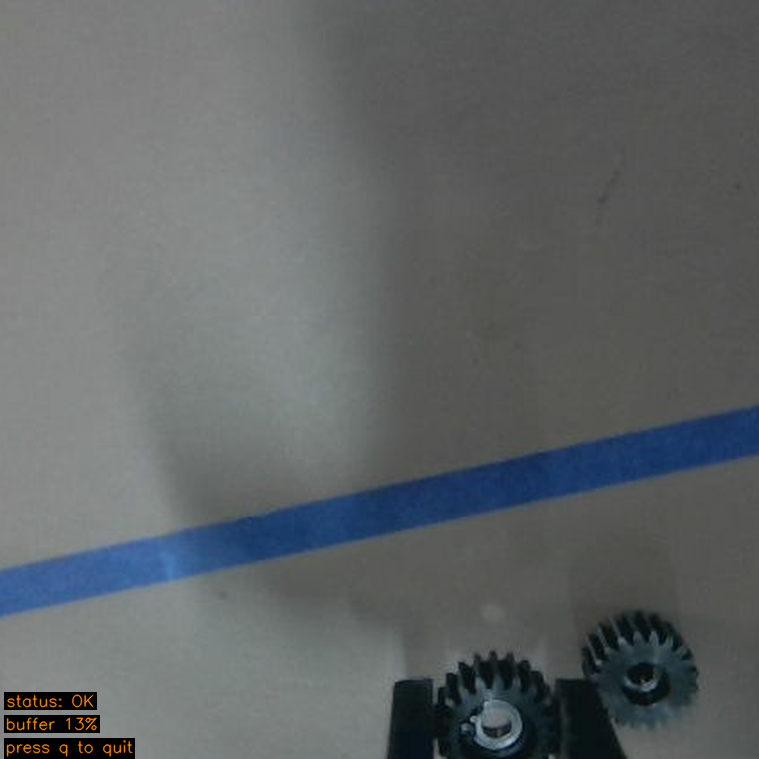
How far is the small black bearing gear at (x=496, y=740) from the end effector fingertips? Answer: 1.5 centimeters.
